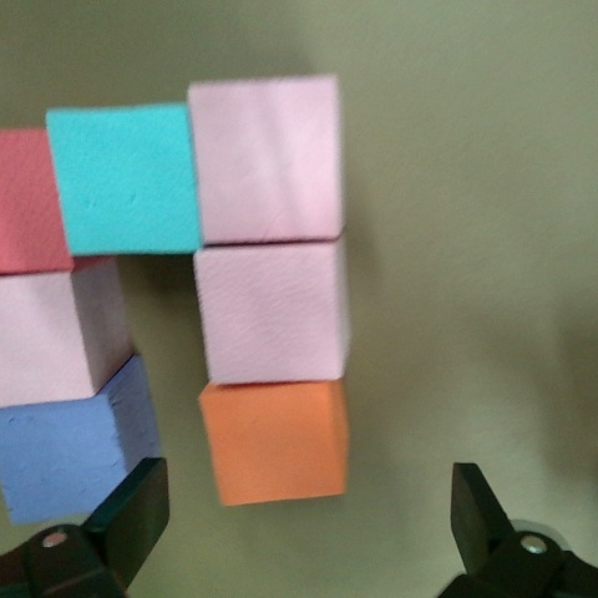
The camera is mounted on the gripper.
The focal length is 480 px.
**Question:** Taking x to grow rightward, would the offset dx = x_centre - x_object for the red block at (x=1, y=224) be positive or negative?
**Answer:** Positive.

**Question:** Which direction, right or left, must x grow across the image so that the pink block at (x=267, y=136) gets a smaller x than the red block at (x=1, y=224)?
**Answer:** Left.

**Question:** Ranked by vertical place in the image, with rank 1 nearest the top edge, which of the orange block at (x=278, y=436) or the red block at (x=1, y=224) has the lower-numbered rank?
**Answer:** The red block.

**Question:** If this photo were rotated 180 degrees, which side of the orange block at (x=278, y=436) would the blue block at (x=65, y=454) be on: right or left?
**Answer:** Right.

**Question:** A box must be placed so both the pink block at (x=267, y=136) and the blue block at (x=65, y=454) are to its right in the image. Which one should it sit just beside, the pink block at (x=267, y=136) or the blue block at (x=65, y=454)?
**Answer:** The blue block.

